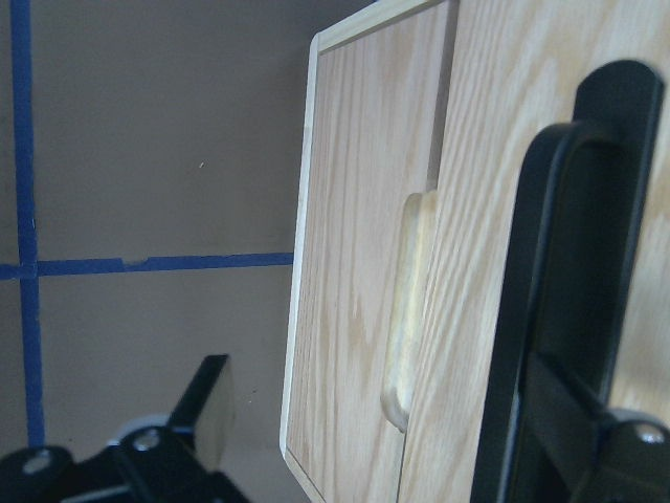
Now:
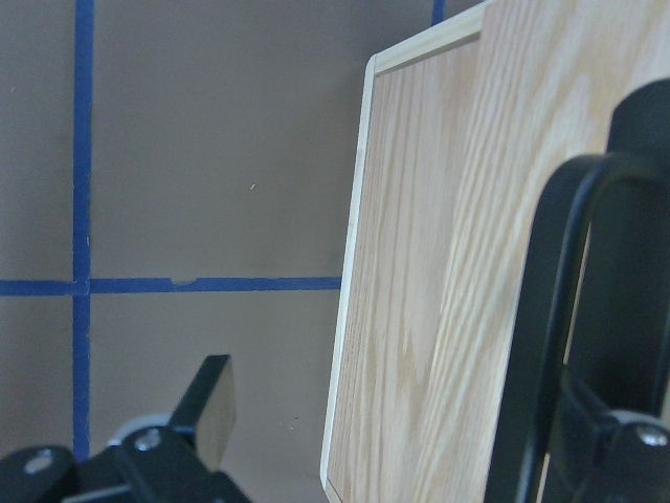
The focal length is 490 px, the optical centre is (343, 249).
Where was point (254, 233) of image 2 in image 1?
[204, 211]
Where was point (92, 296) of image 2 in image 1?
[41, 278]
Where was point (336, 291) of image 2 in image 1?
[287, 266]
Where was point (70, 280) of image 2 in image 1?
[17, 263]
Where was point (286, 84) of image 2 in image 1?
[229, 63]
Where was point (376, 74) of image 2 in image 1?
[320, 52]
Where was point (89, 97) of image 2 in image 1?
[27, 77]
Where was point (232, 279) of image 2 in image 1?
[184, 257]
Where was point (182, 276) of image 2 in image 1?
[133, 256]
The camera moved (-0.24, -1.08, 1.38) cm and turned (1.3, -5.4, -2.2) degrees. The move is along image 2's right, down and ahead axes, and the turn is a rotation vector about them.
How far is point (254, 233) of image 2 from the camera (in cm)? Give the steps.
Match in image 1: (204, 211)
Lens distortion: small
Without the rotation = (204, 211) rotated by (-1.3, 5.4, 2.2) degrees = (254, 219)
Disparity in y = 219 − 233 = -14 px
Pixels from centre = 219 − 249 = -30 px
Depth = (focal length × move down − pixels from centre × move ahead) ÷ disparity = (490 × (-1.08) − (-30) × 1.38) ÷ (-14) = (-529.2 − (-41.4)) ÷ (-14) = -487.8 ÷ (-14) = 34.8 cm
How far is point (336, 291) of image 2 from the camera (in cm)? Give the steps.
Match in image 1: (287, 266)
Lens distortion: small
Without the rotation = (287, 266) rotated by (-1.3, 5.4, 2.2) degrees = (333, 276)
Disparity in y = 276 − 291 = -15 px
Pixels from centre = 276 − 249 = 27 px
Depth = (focal length × move down − pixels from centre × move ahead) ÷ disparity = (490 × (-1.08) − 27 × 1.38) ÷ (-15) = (-529.2 − 37.26) ÷ (-15) = -566.46 ÷ (-15) = 37.8 cm
